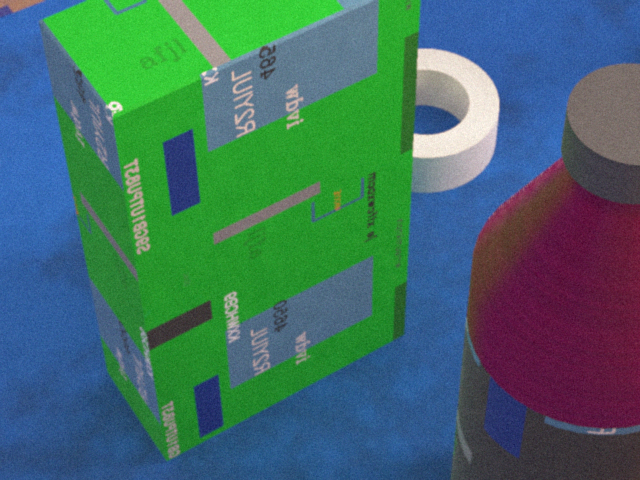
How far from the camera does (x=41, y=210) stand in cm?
60.3

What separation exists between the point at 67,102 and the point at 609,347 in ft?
0.51

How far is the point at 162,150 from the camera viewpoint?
43.0 cm

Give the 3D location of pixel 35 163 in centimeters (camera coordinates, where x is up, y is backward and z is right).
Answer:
(2.8, -61.6, -10.3)

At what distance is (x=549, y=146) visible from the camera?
618mm

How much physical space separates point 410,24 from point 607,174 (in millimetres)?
103

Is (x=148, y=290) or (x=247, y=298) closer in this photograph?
(x=148, y=290)

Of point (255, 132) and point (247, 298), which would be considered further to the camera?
point (247, 298)

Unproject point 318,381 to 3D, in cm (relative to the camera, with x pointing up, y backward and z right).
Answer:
(-4.6, -55.7, 0.0)

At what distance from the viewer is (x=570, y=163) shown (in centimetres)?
37.5

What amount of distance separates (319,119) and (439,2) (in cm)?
22.1

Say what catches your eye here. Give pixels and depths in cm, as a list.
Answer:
- box [237, 193]: 46.1 cm

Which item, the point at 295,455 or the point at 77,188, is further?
the point at 295,455

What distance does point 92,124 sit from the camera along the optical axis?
1.415 ft

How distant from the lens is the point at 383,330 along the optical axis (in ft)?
1.83

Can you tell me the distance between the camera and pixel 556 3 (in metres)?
0.66

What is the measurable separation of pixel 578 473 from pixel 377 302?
0.423 ft

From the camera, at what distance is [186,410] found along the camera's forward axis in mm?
523
